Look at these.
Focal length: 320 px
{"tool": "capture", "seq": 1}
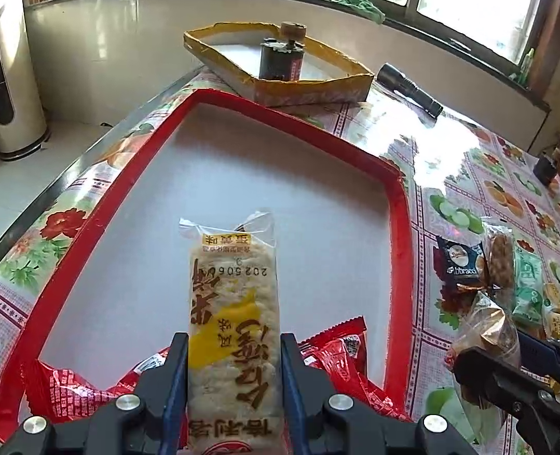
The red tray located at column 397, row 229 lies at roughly 0.252 meters from the camera.
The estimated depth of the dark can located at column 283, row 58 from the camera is 0.376 meters.
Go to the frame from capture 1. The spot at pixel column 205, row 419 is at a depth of 0.086 meters.
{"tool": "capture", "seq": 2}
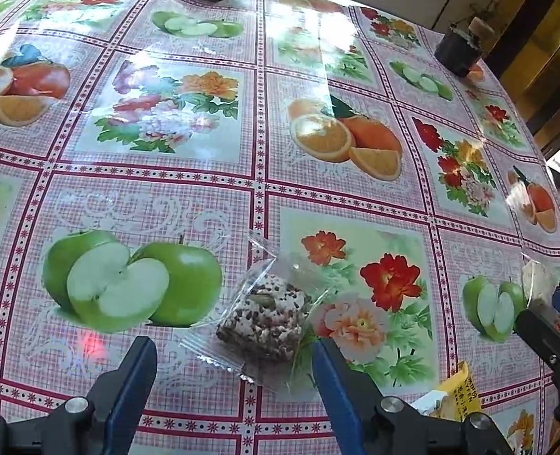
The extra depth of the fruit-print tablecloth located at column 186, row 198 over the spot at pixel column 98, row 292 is 0.034 meters.
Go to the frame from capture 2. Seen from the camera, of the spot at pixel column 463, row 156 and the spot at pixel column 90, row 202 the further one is the spot at pixel column 463, row 156.
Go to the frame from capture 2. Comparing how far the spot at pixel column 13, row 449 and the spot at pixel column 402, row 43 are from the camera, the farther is the spot at pixel column 402, row 43.
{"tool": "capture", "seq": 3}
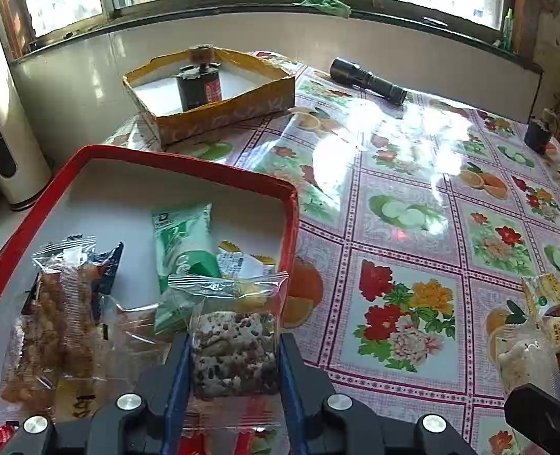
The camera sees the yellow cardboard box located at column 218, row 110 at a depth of 0.339 meters.
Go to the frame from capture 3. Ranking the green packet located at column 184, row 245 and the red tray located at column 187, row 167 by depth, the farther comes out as the red tray.
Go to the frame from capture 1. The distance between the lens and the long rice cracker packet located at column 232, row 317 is 0.103 meters.
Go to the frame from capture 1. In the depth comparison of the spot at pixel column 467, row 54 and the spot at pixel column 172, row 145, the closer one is the spot at pixel column 172, row 145.
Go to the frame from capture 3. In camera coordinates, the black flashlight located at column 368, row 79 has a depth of 0.546 meters.
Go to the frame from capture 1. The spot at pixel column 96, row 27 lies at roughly 1.182 meters from the camera.
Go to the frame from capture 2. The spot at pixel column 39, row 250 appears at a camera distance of 0.122 meters.
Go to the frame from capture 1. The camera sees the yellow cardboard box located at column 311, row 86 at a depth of 0.348 meters.
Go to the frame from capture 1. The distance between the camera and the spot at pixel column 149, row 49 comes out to 1.267 meters.
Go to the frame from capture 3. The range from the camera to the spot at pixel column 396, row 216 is 0.314 meters.
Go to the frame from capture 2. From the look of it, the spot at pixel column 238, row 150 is 0.182 meters from the camera.
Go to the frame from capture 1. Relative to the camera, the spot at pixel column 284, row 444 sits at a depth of 0.084 meters.
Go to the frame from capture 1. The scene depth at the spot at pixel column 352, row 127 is 0.370 meters.
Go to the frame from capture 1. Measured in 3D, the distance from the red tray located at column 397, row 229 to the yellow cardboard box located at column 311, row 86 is 0.199 meters.
